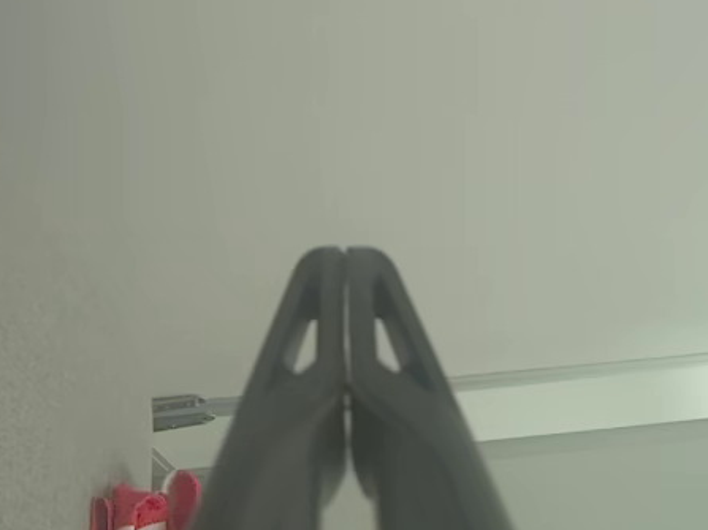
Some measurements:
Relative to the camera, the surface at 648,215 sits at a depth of 81.5 cm.
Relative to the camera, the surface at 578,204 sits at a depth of 80.0 cm.
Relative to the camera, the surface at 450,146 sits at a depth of 73.3 cm.
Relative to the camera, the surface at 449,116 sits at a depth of 70.6 cm.
